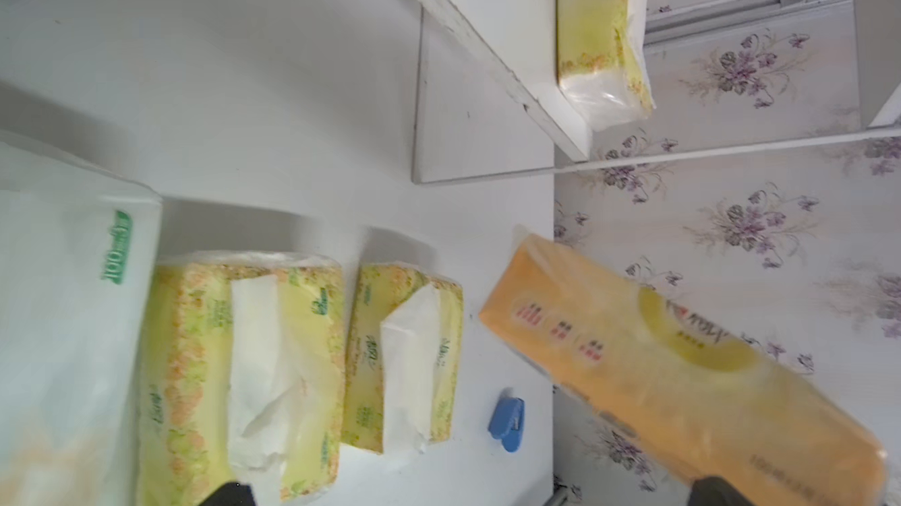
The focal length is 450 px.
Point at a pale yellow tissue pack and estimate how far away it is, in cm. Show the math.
Position in the image: (720, 413)
Edge pixels: (659, 461), (735, 335)
Size in the image = sqrt((735 - 659)**2 + (461 - 335)**2) = 147 px
Actual size ~ 4.3 cm
Depth = focal length * actual size / size in the image = 450 * 4.3 / 147 = 13.2 cm
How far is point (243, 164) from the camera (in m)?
0.272
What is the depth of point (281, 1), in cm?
29.9
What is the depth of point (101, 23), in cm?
21.0
